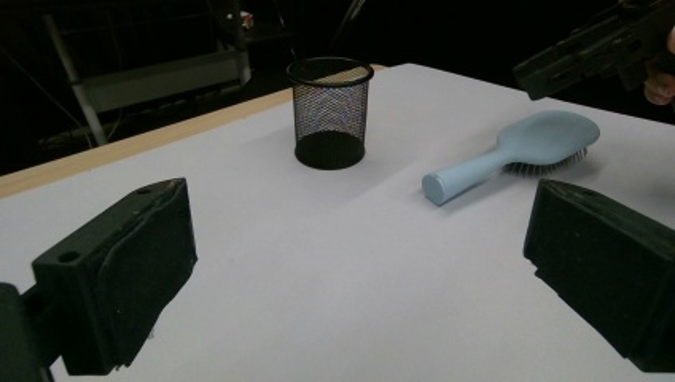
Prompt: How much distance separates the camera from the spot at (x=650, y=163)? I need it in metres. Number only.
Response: 0.403

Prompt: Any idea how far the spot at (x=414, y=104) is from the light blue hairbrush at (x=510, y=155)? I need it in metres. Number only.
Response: 0.216

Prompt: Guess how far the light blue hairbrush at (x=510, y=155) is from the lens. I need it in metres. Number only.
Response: 0.352

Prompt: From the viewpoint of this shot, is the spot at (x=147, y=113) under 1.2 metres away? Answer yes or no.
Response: No.

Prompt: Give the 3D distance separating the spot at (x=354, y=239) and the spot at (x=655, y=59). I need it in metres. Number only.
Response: 0.287

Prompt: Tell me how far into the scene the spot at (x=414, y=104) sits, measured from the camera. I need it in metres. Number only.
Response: 0.536

